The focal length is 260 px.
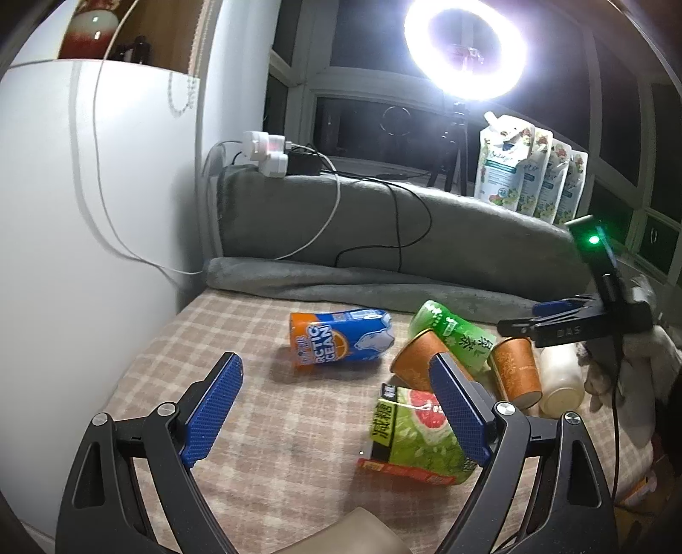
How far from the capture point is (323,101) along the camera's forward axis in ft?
3.180

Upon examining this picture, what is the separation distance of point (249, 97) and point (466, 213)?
56.2cm

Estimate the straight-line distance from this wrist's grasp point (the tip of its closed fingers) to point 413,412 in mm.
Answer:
96

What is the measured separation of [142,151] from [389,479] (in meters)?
0.492

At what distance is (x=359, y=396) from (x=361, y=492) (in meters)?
0.117

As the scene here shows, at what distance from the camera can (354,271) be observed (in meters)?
0.446

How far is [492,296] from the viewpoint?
41.7cm

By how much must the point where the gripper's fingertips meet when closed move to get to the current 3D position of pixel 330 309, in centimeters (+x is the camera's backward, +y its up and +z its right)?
(-29.1, -0.6, -0.9)

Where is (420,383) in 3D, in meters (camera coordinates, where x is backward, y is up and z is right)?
(-0.259, -0.108, 0.090)

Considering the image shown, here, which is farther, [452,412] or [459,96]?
[459,96]

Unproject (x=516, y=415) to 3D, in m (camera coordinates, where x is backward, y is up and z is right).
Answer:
(-0.062, -0.042, 0.058)

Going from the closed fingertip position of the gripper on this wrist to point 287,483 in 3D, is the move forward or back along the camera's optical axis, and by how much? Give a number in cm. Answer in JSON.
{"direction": "forward", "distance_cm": 4.7}

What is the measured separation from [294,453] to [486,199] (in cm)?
58.1

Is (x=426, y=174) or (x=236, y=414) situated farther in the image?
(x=426, y=174)

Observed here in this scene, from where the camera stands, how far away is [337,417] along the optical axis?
250 mm

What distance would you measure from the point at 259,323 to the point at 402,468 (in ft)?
0.912

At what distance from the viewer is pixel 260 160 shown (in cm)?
38.6

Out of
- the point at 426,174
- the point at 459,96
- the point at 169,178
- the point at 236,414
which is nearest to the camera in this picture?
the point at 236,414

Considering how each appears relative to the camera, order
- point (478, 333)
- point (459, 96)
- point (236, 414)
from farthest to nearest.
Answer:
point (459, 96)
point (478, 333)
point (236, 414)

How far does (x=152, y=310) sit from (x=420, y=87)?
48.12 inches

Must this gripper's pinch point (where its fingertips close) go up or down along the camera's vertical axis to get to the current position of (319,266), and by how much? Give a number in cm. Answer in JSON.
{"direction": "up", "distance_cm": 6.3}

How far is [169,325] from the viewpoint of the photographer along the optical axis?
33.6cm

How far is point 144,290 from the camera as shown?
0.328 meters

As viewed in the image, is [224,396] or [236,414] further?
[236,414]

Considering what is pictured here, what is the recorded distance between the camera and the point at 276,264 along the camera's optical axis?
440 mm

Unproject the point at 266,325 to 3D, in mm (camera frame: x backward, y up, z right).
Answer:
(-370, -61, -102)

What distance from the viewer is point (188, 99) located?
31.3 cm
